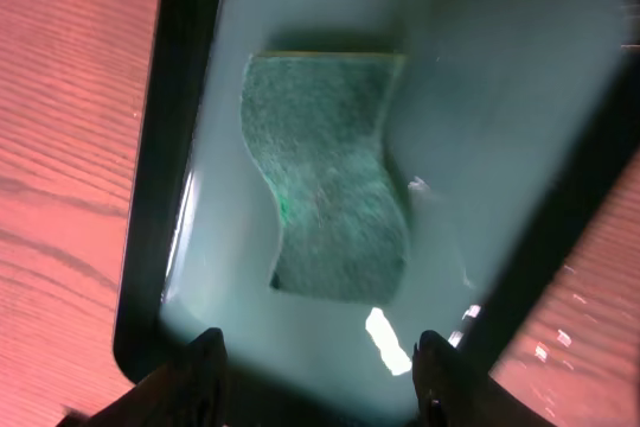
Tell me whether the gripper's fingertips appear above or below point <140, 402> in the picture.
above
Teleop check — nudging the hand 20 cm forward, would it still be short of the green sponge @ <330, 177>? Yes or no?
no
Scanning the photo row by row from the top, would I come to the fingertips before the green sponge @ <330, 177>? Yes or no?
no
